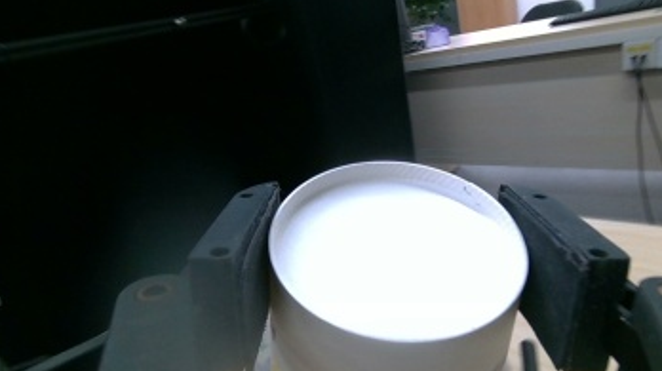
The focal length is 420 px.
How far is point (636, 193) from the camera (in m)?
1.374
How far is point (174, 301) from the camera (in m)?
0.062
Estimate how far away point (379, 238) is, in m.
0.088
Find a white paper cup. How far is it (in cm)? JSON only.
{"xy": [396, 293], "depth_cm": 7.6}
